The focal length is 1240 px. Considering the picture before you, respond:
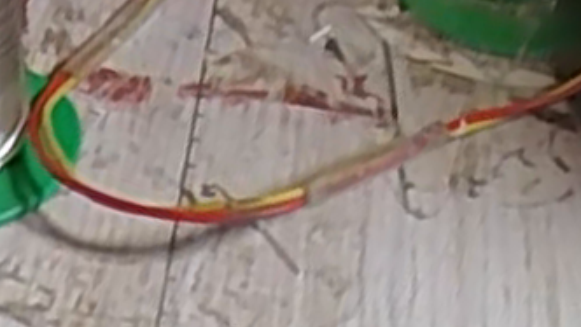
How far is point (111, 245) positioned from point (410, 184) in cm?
7.7

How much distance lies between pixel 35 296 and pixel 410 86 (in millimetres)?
125

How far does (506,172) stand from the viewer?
31.9 cm

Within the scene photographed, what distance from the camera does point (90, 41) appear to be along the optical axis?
13.58 inches

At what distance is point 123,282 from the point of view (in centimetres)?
27.8

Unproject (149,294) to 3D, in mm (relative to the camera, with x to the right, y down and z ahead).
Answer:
(-31, 29, 276)

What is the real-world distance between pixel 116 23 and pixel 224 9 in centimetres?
3.4

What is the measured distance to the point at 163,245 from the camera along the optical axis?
0.941 feet

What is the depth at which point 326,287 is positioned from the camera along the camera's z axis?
0.936 ft

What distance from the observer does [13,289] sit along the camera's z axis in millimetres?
274

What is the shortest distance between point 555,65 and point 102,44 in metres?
0.129

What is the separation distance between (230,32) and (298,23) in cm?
2.1

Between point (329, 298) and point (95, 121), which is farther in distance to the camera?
point (95, 121)

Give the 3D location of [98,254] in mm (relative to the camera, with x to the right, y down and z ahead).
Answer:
(-43, 20, 284)

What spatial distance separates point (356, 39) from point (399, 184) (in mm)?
64

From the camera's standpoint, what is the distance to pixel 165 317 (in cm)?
27.3

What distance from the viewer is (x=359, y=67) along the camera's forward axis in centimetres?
35.0

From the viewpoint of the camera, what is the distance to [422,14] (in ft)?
1.205

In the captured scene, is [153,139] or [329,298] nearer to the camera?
[329,298]

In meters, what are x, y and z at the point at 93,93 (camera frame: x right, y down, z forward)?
(-0.052, -0.019, 0.331)
